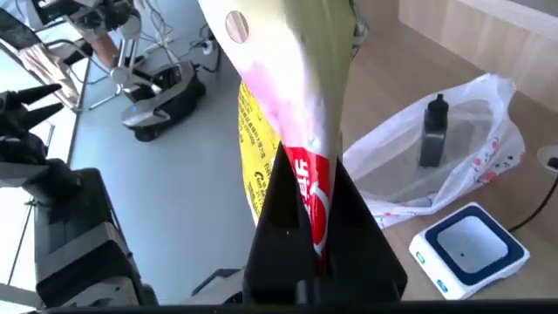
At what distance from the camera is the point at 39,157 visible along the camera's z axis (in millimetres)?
557

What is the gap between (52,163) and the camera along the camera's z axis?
0.59 m

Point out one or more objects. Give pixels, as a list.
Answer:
- pouch [288,96]

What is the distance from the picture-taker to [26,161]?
0.54 meters

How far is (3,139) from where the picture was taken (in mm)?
493

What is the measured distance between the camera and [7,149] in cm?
50.4
